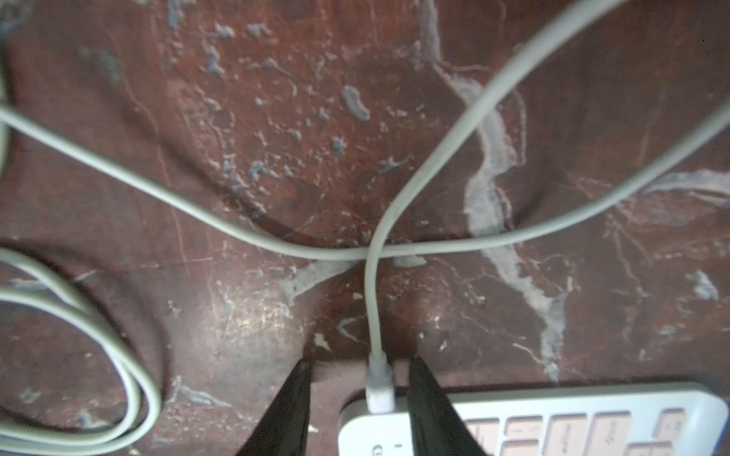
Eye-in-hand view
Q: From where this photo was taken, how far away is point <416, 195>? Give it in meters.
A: 0.080 m
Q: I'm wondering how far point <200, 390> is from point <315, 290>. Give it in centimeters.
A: 6.2 cm
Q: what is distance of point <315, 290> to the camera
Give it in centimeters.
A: 8.8 cm
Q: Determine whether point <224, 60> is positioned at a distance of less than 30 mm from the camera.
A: no
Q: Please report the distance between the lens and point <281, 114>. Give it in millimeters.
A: 73 mm
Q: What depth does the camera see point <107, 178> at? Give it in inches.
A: 3.1 in
